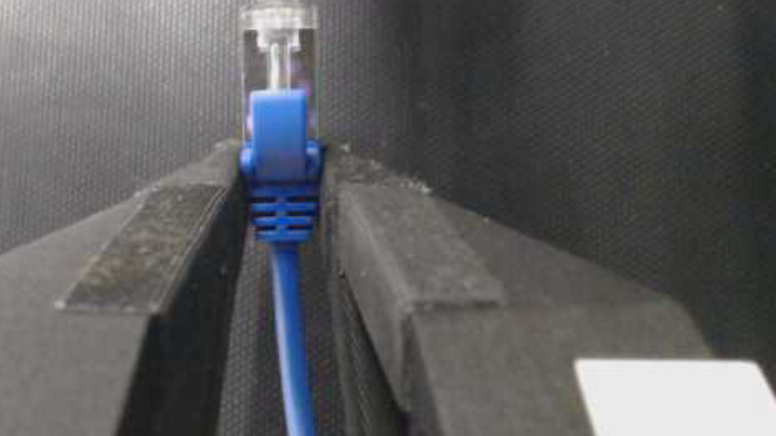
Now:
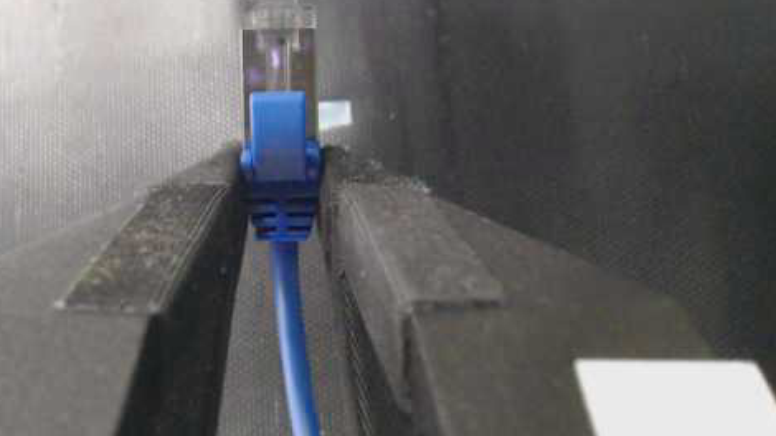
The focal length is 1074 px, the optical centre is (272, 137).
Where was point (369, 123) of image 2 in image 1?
out of view
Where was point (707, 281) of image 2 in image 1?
[733, 84]
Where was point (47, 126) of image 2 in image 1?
out of view
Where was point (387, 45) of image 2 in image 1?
out of view
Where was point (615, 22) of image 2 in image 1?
out of view
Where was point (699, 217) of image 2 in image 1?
[731, 15]
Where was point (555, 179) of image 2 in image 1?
out of view
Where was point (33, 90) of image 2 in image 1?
out of view
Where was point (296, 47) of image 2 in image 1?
moved
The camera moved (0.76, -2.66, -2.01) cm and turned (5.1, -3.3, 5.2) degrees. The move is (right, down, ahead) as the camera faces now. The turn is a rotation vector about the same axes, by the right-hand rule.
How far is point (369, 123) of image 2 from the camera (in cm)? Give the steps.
Same point in image 1: out of view, so can't triangulate
Estimated depth ≈ 21.2 cm
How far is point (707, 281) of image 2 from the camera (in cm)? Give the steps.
Same point in image 1: (733, 84)
Lens distortion: small
Without the rotation = (733, 84) rotated by (-5.1, 3.3, -5.2) degrees = (804, 134)
Disparity in y = 134 - 281 = -147 px
Pixels from centre = 134 - 137 = -3 px
Depth = (focal length · move down - pixels from centre · move ahead) / disparity = (1074 · (-2.66) - (-3) · (-2.01)) / (-147) = (-2856.84 - 6.03) / (-147) = -2862.87 / (-147) = 19.5 cm
